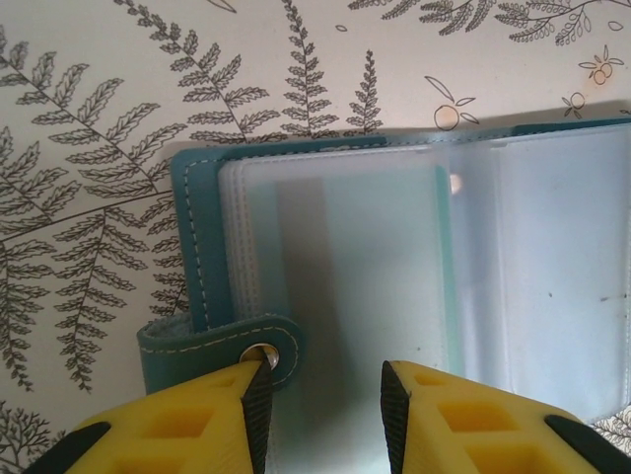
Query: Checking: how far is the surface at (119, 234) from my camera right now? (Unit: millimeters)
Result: about 95 mm
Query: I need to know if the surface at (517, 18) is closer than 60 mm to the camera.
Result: no
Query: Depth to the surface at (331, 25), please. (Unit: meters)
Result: about 0.106 m
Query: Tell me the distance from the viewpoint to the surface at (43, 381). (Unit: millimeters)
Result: about 93 mm
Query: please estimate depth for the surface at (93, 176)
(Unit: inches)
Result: about 3.7 in
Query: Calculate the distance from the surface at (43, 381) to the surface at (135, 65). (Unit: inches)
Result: about 3.2 in
